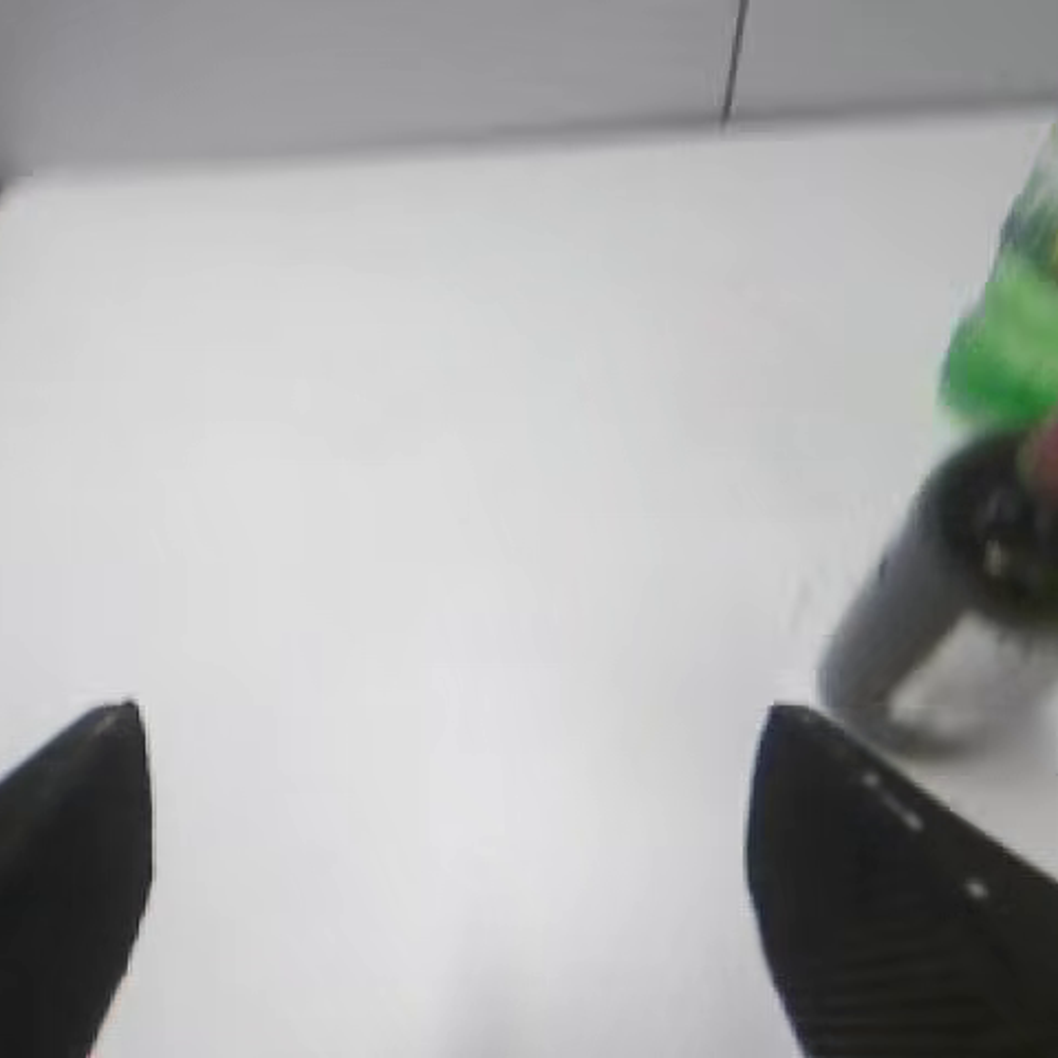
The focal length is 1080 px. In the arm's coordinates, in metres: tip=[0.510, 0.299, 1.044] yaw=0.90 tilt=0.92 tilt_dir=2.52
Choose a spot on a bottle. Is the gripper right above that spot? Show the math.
Bottle: pixel (1050, 309)
Spot straight below the gripper: (483, 1048)
Offset right in the image ≈ 0.186 m
Offset up in the image ≈ 0.204 m
Image right, in the arm's axes = (cos(yaw), sin(yaw)) = (cos(0.90), sin(0.90)) = (0.622, 0.783)
Image up, in the arm's axes = (-sin(yaw), cos(yaw)) = (-0.783, 0.622)
Move = offset right × image right + offset up × image up = 0.186 × (0.622, 0.783) + 0.204 × (-0.783, 0.622) = (-0.044, 0.273) m
Target = tip + move = (0.510, 0.299) + (-0.044, 0.273) = (0.466, 0.572) m
Length of the move = √((-0.044)² + 0.273²) = 0.277 m
Lined up (within 0.02 m)? 0.277 ≥ 0.02, so no
